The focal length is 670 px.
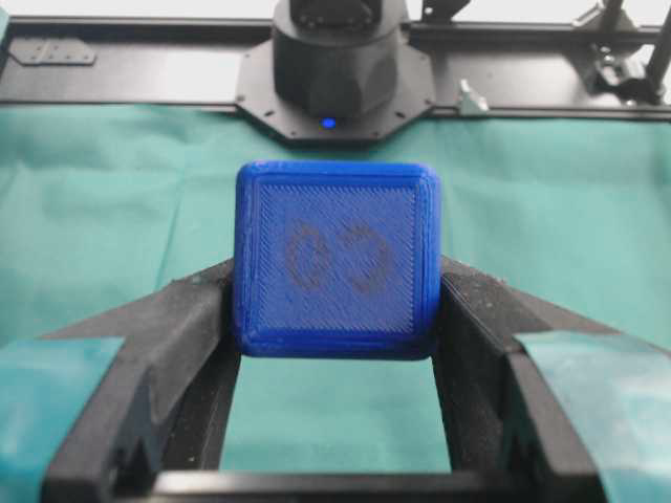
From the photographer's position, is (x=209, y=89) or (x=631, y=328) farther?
(x=209, y=89)

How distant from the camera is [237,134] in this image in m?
0.638

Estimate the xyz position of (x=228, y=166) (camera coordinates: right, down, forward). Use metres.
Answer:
(-0.088, -0.075, 0.611)

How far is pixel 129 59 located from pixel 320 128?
26.1cm

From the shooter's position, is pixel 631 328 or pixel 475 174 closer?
pixel 631 328

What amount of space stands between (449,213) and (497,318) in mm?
463

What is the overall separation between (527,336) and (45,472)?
72 millimetres

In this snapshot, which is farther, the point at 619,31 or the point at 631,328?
the point at 619,31

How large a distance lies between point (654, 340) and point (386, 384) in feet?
0.665

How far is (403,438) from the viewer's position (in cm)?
43.3

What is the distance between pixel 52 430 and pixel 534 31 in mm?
770

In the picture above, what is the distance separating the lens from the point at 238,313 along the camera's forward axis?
0.134m

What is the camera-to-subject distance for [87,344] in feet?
0.318

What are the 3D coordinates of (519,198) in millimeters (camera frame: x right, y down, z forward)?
(171, -43, 585)

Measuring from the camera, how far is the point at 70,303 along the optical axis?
0.507 metres

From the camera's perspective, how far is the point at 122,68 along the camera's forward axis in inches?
28.58

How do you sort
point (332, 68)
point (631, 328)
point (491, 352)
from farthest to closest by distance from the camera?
1. point (332, 68)
2. point (631, 328)
3. point (491, 352)

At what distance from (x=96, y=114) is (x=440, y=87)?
345 mm

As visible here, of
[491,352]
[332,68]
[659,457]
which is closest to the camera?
[659,457]

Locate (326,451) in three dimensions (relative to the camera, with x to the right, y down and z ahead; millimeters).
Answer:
(1, 130, 428)

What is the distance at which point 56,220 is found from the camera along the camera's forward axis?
1.858ft

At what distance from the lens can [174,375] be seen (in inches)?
4.18

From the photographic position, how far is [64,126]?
63.7 cm
